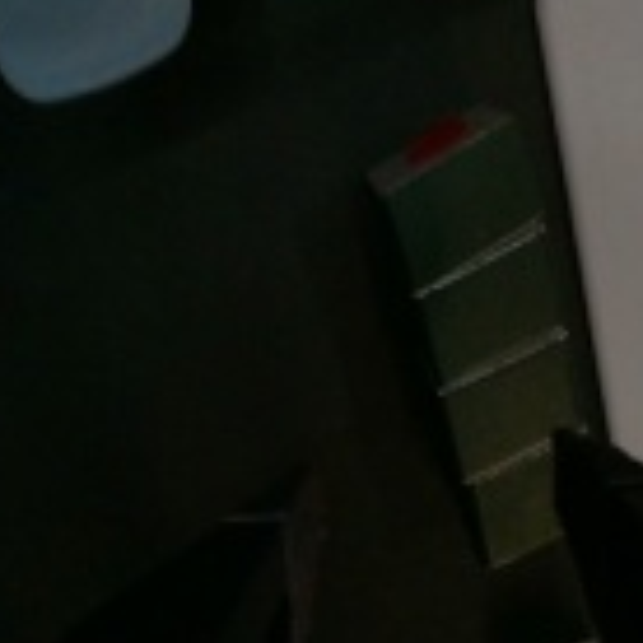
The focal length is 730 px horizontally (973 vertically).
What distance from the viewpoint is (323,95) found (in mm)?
200

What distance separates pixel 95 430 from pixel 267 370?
5.1 cm

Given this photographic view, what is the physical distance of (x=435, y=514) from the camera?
22.2 cm

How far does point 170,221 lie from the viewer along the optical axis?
20.8 cm

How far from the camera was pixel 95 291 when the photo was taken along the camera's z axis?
0.212 metres

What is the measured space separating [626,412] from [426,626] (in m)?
0.082

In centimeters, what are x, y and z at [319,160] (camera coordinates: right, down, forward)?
(0.0, -3.3, 20.4)

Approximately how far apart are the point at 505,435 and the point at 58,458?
129 mm

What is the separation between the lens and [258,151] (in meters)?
0.204

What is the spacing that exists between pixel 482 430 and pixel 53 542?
0.425ft

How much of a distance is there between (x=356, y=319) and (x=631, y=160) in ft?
0.281

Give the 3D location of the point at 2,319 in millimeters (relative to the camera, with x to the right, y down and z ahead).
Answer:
(-87, 0, 214)

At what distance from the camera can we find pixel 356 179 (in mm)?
204

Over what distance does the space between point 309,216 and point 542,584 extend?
0.375 ft

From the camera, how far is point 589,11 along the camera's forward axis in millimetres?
192

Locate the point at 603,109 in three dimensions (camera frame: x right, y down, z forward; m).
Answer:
(0.079, -0.045, 0.197)

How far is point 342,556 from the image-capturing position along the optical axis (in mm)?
226

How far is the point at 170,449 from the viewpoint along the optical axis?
0.724ft
